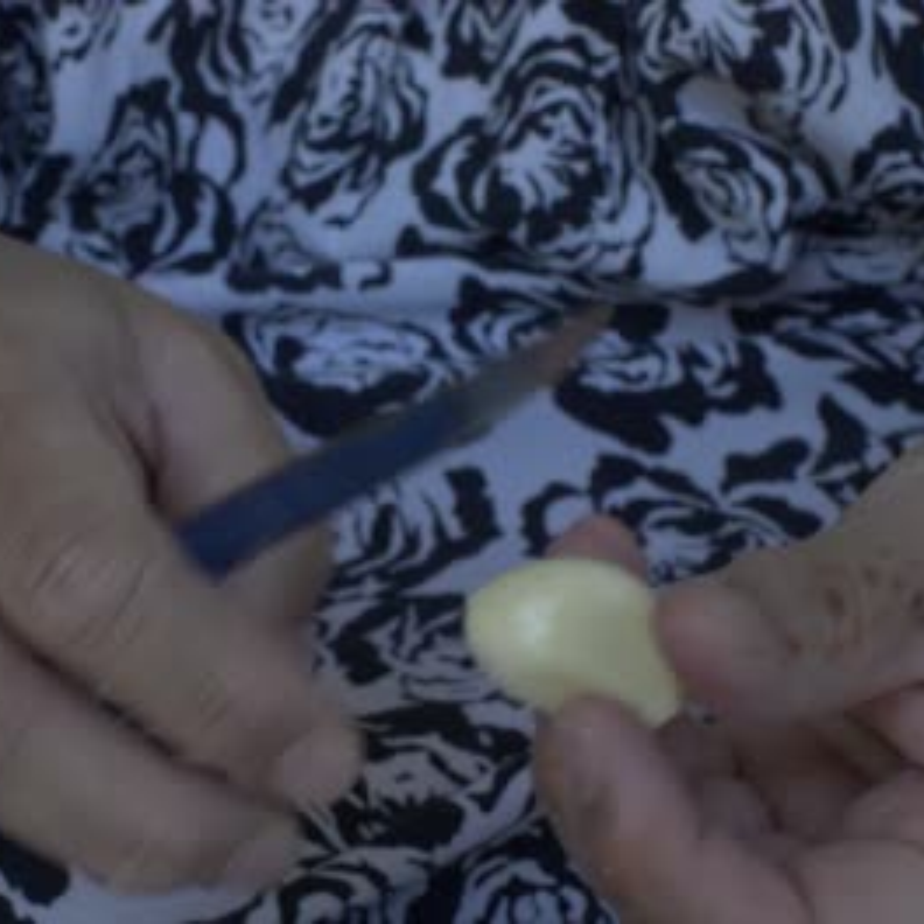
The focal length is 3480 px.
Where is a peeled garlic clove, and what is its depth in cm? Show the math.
Location: (572, 638)
Edge pixels: (467, 603), (680, 691)
Apparent size = sqrt((680 - 467)^2 + (691 - 603)^2) = 230 px
Actual size: about 4.1 cm
Distance = focal length * actual size / apparent size = 3480 * 4.1 / 230 = 62.0 cm
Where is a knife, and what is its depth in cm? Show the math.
Location: (376, 453)
Edge pixels: (190, 554), (610, 313)
Apparent size = sqrt((610 - 190)^2 + (554 - 313)^2) = 484 px
Actual size: about 8.2 cm
Distance = focal length * actual size / apparent size = 3480 * 8.2 / 484 = 59.0 cm
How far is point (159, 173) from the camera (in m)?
0.87
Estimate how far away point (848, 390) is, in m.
0.81
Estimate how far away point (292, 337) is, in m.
0.83
